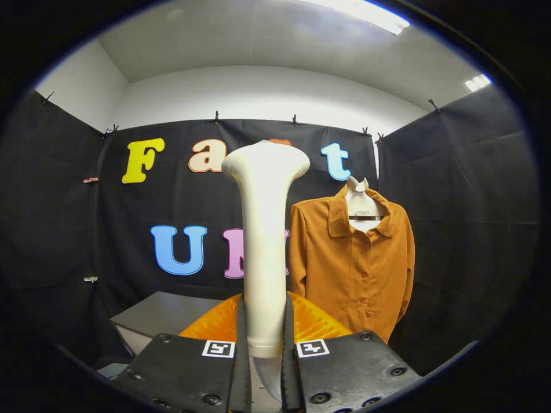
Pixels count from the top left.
Input: How much distance separates the camera from pixel (398, 121)?
Options: 1.387 metres | 0.828 metres | 0.495 metres
Output: 1.387 metres
Input: which one closer to camera, pixel (292, 282) or pixel (171, 268)?
Options: pixel (292, 282) | pixel (171, 268)
Output: pixel (292, 282)
Input: the camera and pixel (353, 212) less than 1 metre apart?
Options: No | Yes
Output: Yes
Input: Pixel (130, 264): less than 2 metres from camera?
Options: Yes | No
Output: Yes
Input: What depth does the camera see pixel (347, 189) at?
Options: 2.275 metres | 0.561 metres | 1.129 metres
Output: 0.561 metres
Input: How far apart, point to point, are pixel (347, 189) and pixel (292, 282)?
Options: 0.354 metres | 0.246 metres | 0.171 metres | 0.509 metres
Output: 0.354 metres
